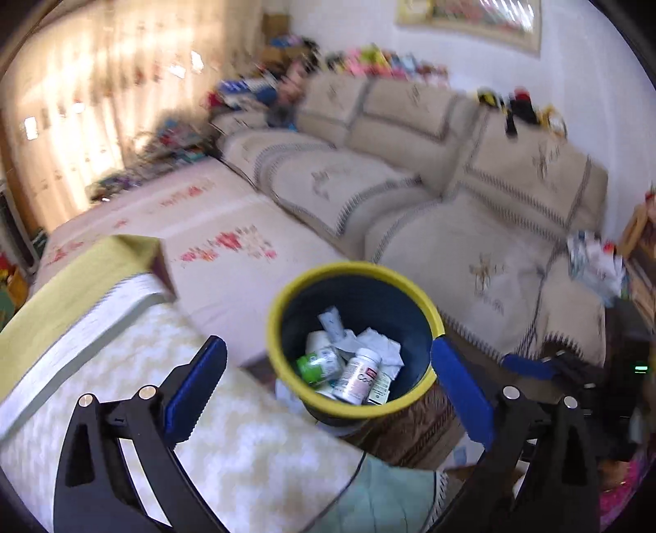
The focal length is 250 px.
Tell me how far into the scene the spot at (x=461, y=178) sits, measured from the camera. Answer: Estimated at 108.0 cm.
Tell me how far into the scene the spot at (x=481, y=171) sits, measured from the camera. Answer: Estimated at 98.6 cm.
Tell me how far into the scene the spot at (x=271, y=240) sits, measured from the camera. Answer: Estimated at 120.4 cm.
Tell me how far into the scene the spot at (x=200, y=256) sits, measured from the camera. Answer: Estimated at 109.5 cm.
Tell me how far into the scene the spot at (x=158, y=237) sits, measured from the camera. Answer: Estimated at 118.6 cm.
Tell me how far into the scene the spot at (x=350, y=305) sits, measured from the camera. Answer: Estimated at 42.4 cm.
